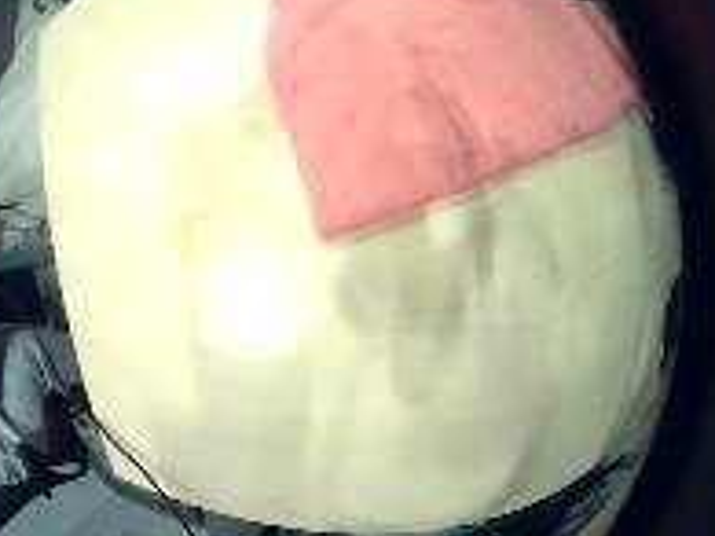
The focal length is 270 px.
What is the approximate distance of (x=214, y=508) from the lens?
0.252 metres

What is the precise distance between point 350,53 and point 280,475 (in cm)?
37.6

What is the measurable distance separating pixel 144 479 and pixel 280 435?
0.244 m

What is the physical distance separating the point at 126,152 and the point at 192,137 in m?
0.081

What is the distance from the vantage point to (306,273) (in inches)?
8.46

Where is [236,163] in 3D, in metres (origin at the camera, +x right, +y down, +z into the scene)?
(-0.088, -0.086, 0.200)

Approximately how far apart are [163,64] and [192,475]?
468mm

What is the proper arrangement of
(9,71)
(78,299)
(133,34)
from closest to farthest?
(133,34), (78,299), (9,71)

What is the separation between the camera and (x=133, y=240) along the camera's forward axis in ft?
0.662

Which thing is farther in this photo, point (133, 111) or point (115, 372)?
point (115, 372)

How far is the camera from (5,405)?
0.322 meters

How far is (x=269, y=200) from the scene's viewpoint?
0.674ft

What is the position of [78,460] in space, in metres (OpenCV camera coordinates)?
(-1.017, 0.896, 0.587)

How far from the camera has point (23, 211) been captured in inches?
31.86

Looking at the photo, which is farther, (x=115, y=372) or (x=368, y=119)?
(x=115, y=372)

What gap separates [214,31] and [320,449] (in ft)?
1.305

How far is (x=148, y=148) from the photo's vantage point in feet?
0.627

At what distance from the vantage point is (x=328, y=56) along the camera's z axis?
0.184 metres

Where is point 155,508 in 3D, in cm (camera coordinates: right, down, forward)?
(-101.2, 162.9, 109.0)

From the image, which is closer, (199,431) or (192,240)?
(192,240)

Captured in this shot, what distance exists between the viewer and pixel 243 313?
0.217m

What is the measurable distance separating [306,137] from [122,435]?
41.2 centimetres

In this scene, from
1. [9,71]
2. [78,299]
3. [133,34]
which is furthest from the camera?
[9,71]
